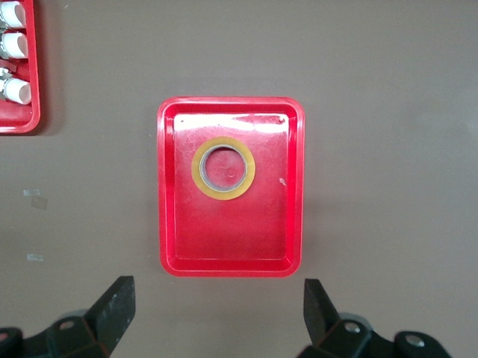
If the arm's fingers were set just wide enough for the tray at (231, 151), would they be too narrow for the tape?
no
If you moved each item into the custom-cut foam slot meant for the other, which would refuse to go in, the tray at (231, 151) or the tape?
the tray
